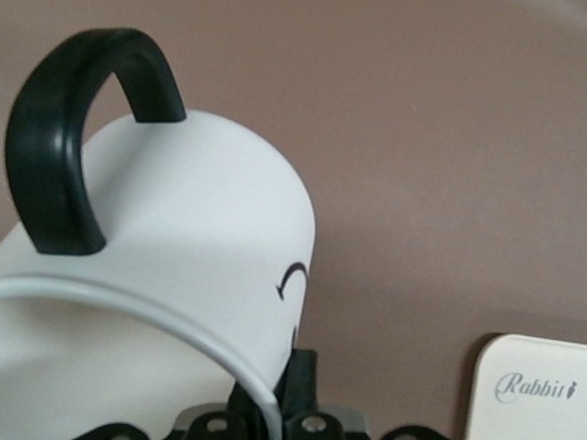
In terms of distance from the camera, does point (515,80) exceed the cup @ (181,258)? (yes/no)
yes
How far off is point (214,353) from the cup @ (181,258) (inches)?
That's roughly 1.0 inches.
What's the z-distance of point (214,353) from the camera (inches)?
It's roughly 5.2 inches from the lens.
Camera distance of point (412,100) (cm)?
It's about 48.1 centimeters away.
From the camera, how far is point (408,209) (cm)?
That's 48.0 centimeters.
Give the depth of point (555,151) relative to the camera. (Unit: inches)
About 20.4 inches from the camera.
